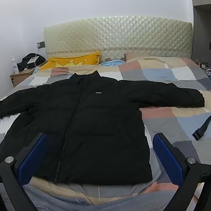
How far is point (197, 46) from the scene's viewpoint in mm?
1017

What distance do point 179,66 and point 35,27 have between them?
68.97 inches

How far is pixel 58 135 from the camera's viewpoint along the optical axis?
40.7 cm

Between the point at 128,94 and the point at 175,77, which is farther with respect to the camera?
the point at 175,77

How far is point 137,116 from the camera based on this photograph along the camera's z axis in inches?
18.58

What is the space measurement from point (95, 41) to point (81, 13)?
388mm

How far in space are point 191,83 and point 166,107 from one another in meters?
0.417

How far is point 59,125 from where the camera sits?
0.451m

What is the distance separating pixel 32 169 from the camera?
0.244ft

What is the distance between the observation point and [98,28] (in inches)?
43.75

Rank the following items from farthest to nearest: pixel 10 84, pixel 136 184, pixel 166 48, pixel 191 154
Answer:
1. pixel 10 84
2. pixel 166 48
3. pixel 191 154
4. pixel 136 184

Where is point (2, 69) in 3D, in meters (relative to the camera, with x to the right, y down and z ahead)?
(-1.261, -0.423, 1.082)

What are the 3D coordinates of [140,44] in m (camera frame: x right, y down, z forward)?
(0.367, -0.628, 1.133)

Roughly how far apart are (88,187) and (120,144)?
16.5 cm

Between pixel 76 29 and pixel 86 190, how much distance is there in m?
1.384

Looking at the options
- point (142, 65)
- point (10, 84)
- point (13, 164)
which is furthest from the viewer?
point (10, 84)

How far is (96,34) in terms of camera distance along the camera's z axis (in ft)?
3.761

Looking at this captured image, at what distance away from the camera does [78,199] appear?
26.0cm

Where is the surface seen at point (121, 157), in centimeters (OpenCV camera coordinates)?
(4.6, 14.9, 33.5)

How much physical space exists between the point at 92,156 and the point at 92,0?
4.723 feet

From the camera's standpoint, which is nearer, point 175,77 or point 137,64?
point 175,77

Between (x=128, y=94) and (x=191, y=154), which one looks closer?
(x=191, y=154)

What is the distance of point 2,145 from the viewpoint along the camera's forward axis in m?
0.330
